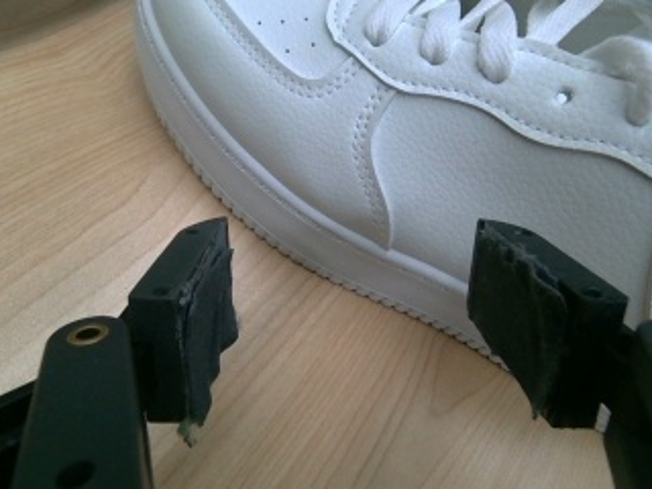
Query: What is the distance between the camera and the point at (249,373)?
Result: 13.9 centimetres
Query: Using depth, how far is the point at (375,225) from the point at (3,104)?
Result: 13.7 centimetres
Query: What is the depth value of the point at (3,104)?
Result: 15.0 centimetres
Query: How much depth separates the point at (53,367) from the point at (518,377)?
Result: 2.6 centimetres
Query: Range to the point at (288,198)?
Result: 13.9 centimetres
